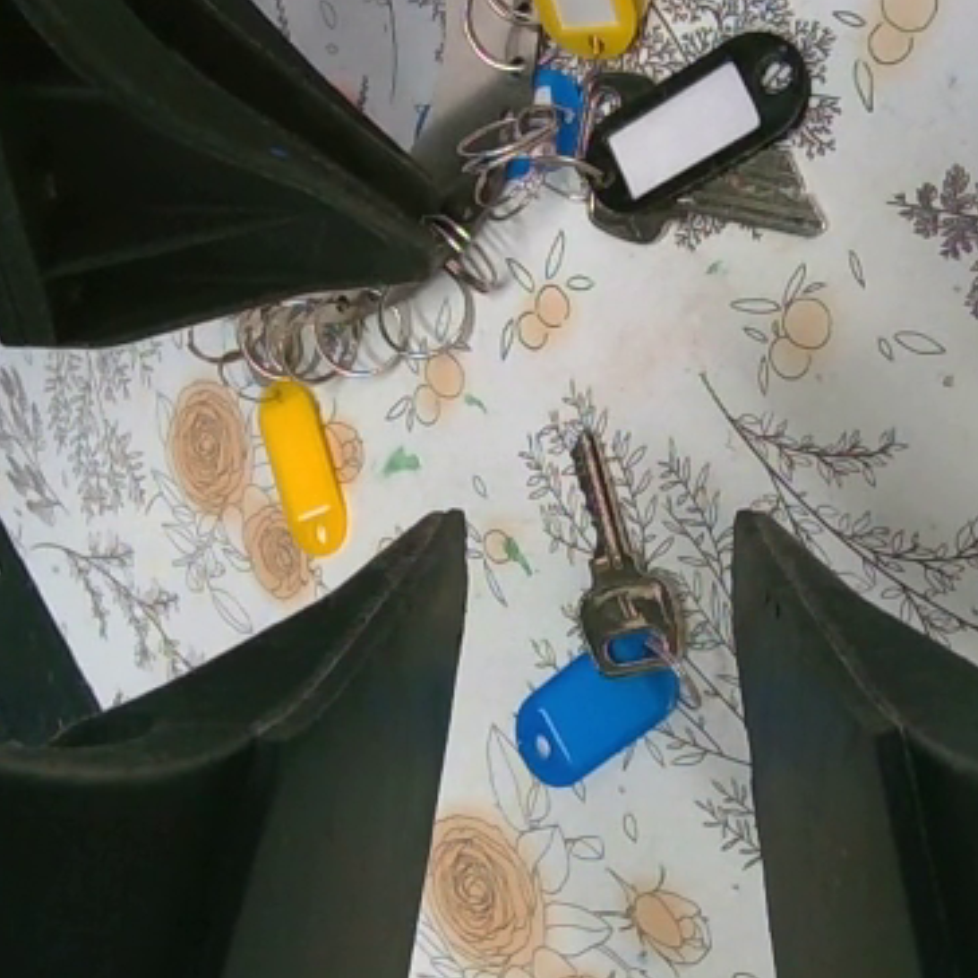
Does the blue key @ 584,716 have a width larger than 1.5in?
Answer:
no
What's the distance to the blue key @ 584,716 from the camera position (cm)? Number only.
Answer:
23.2
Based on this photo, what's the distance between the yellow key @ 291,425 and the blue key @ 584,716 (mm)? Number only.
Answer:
113
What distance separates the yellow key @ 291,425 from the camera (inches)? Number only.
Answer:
11.1
